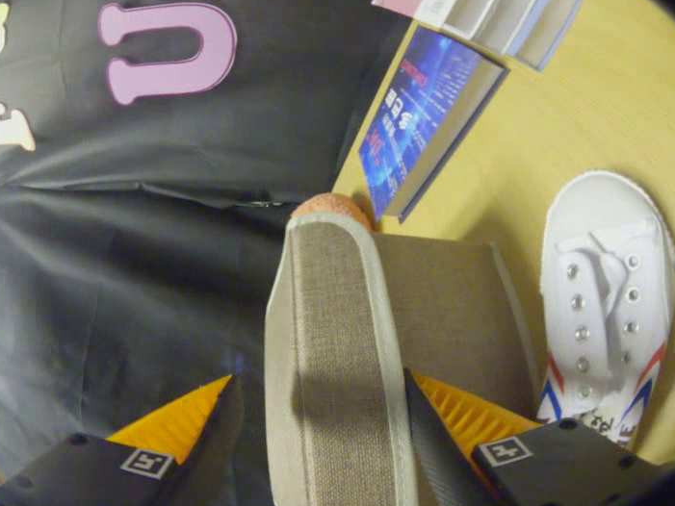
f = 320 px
If I'm looking through this camera, how far away is the storage box near [457, 313]?
=> 19 cm
Verify: the spot at pixel [517, 223] has smaller depth from the camera than the spot at pixel [337, 353].
=> No
Out of the spot at pixel [91, 269] and the spot at pixel [480, 57], which one is the farther away?
=> The spot at pixel [91, 269]
Estimate how far from the lens the spot at pixel [361, 316] is.
=> 15 cm
How far is the spot at pixel [515, 284] from where the picture was taken?
=> 23 cm
